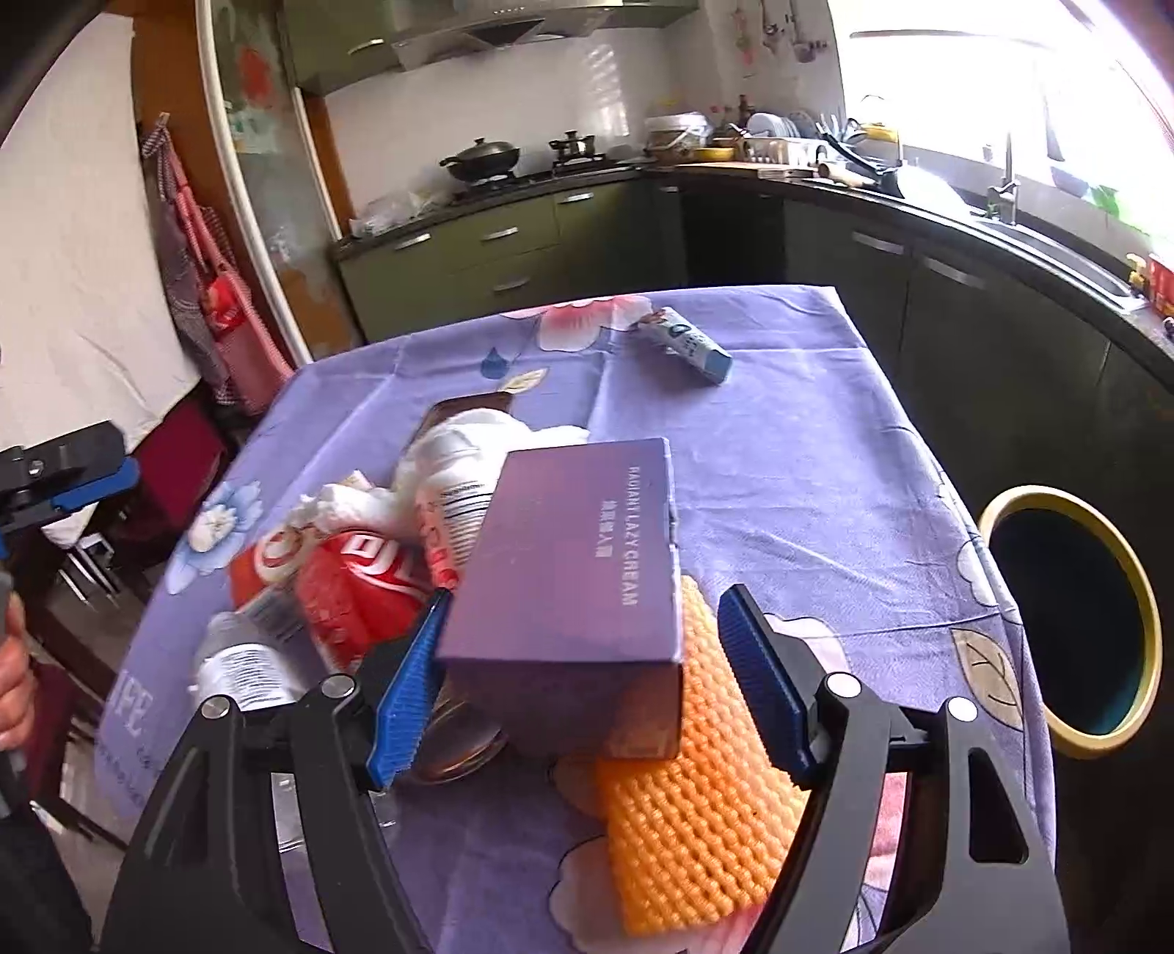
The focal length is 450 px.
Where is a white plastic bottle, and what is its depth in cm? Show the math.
Pixel: (458, 481)
Edge pixels: (425, 554), (467, 435)
Size in pixels = √((467 - 425)² + (554 - 435)²) = 126 px
True size ≈ 5.5 cm
Depth = focal length · true size / size in pixels = 450 · 5.5 / 126 = 19.6 cm
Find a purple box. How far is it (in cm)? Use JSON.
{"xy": [560, 637], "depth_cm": 9.1}
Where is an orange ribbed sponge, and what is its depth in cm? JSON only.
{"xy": [703, 826], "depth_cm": 10.7}
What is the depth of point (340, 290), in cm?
150.5
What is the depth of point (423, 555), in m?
0.205
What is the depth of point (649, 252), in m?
1.704
